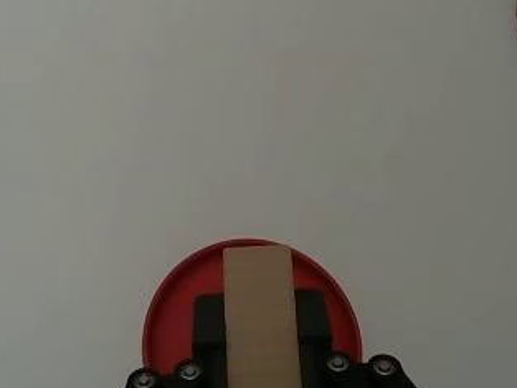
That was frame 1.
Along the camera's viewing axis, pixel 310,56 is 26 cm out.
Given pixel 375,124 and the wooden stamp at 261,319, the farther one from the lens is pixel 375,124.
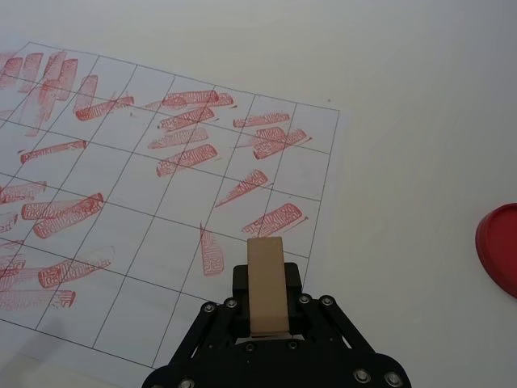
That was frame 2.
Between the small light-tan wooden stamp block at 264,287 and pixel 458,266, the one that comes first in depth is the small light-tan wooden stamp block at 264,287.
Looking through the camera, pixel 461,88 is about 23 cm away.
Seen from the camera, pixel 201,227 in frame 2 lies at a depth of 19 cm.
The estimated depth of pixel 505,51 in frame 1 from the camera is 28 cm.
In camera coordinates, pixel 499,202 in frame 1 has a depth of 25 cm.
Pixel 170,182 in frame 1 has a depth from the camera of 23 cm.
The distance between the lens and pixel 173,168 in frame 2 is 20 cm.
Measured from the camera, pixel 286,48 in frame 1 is 26 cm away.
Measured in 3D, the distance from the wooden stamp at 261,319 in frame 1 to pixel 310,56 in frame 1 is 14 cm.
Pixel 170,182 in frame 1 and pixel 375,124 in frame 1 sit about 8 cm from each other.
